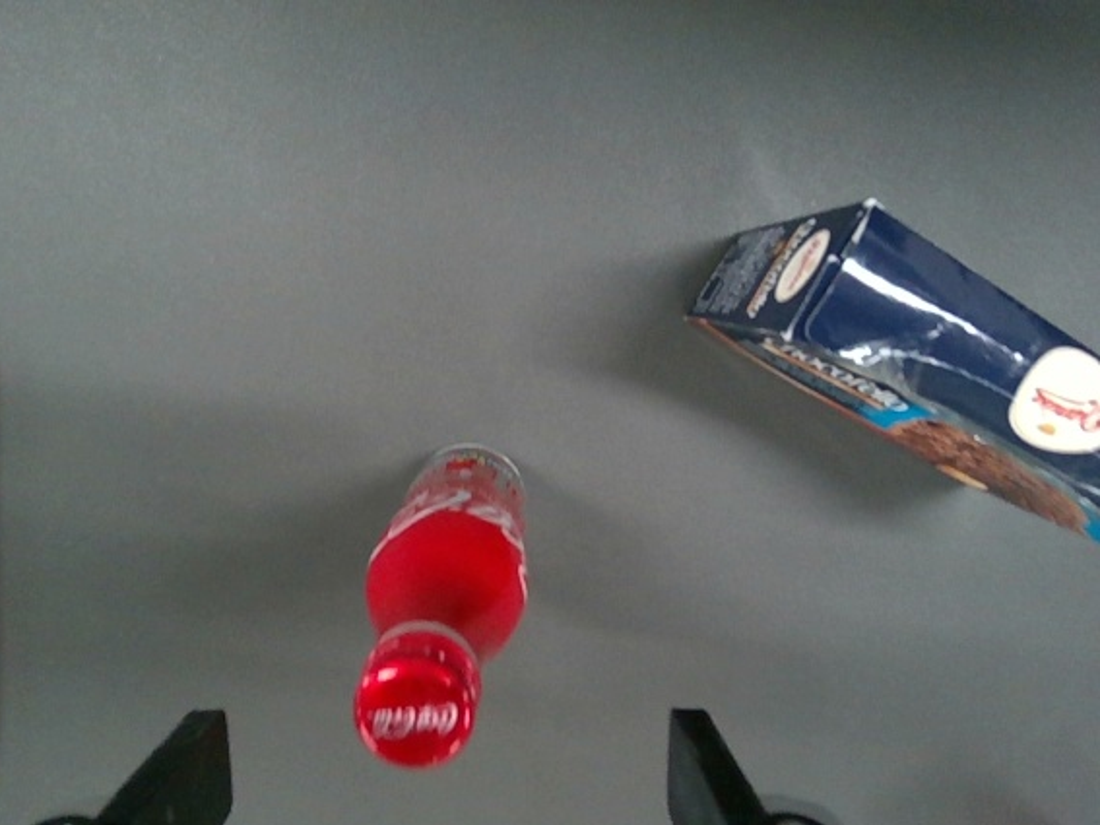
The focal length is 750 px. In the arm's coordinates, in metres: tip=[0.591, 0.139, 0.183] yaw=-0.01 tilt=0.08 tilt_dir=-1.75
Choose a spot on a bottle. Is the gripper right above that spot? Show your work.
Bottle: pixel (447, 571)
Spot straight below the gripper: (446, 686)
Offset right in the picture ≈ -0.003 m
Offset up in the picture ≈ 0.010 m
Picture right, in the arm's axes = (cos(yaw), sin(yaw)) = (cos(-0.01), sin(-0.01)) = (1.000, -0.010)
Picture up, in the arm's axes = (-sin(yaw), cos(yaw)) = (0.010, 1.000)
Move = offset right · picture right + offset up · picture up = -0.003 · (1.000, -0.010) + 0.010 · (0.010, 1.000) = (-0.003, 0.010) m
New position = tip + move = (0.591, 0.139) + (-0.003, 0.010) = (0.588, 0.149) m
Distance to move = √((-0.003)² + 0.010²) = 0.010 m
Lined up (within 0.02 m)? 0.010 < 0.02, so yes
